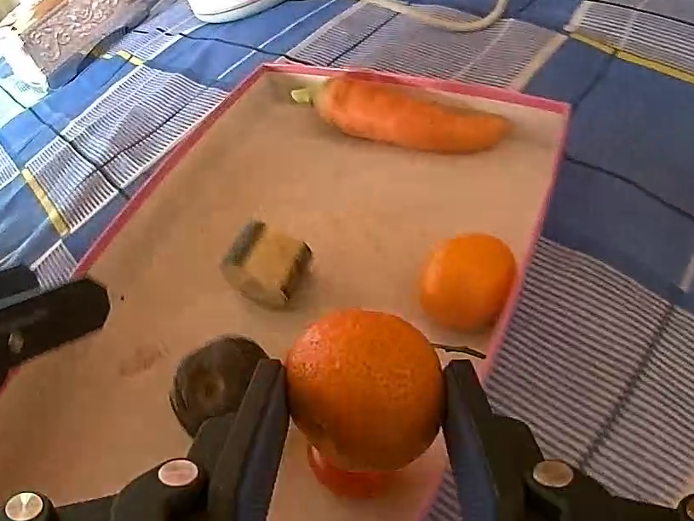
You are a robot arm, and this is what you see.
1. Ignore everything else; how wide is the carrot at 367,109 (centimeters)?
2.9 cm.
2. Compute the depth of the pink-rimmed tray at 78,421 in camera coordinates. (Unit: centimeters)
20.7 cm.
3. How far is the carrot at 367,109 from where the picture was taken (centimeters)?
26.9 cm.
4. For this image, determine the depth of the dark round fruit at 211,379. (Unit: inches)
7.2 in.
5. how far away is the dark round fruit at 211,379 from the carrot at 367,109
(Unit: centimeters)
15.7 cm.
